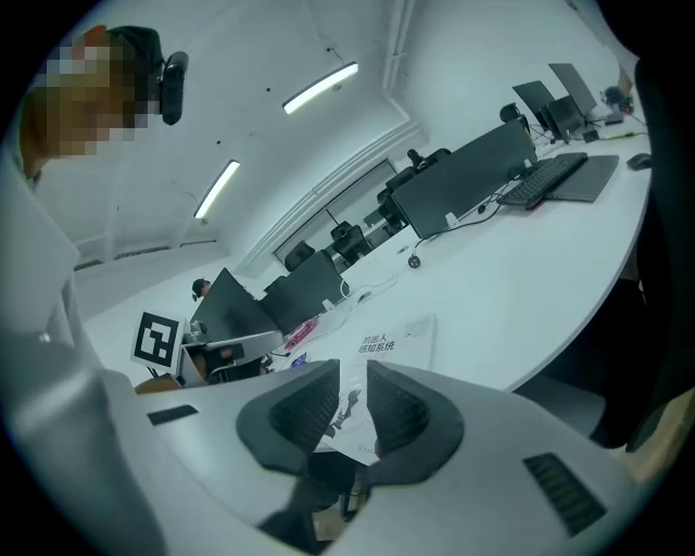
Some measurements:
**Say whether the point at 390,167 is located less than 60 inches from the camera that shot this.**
no

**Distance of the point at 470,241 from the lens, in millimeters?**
The camera is 429 millimeters from the point at 470,241.

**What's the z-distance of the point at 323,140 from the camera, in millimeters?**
It's 2608 millimeters away.

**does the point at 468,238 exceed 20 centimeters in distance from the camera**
yes

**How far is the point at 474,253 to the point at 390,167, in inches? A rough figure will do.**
Approximately 149 inches.

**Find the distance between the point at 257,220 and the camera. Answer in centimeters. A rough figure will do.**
It's roughly 327 centimeters from the lens.

